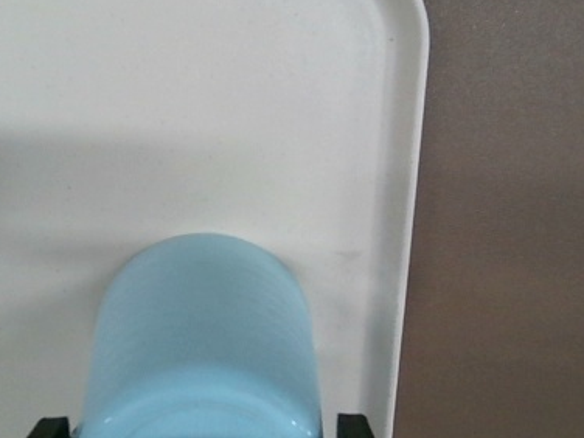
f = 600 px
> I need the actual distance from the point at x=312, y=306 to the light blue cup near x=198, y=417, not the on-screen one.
0.089 m
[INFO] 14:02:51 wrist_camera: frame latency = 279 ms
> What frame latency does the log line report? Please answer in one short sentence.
The reported frame latency is 279 ms.
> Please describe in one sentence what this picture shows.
The picture shows a light blue, cup-like object over a white tray on a brown surface, with two black gripper fingertips at the bottom edge.
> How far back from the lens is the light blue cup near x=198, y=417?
0.123 m
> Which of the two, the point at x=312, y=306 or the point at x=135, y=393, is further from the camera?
the point at x=312, y=306
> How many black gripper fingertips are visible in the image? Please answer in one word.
Two
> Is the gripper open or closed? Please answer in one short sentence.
The gripper is open.
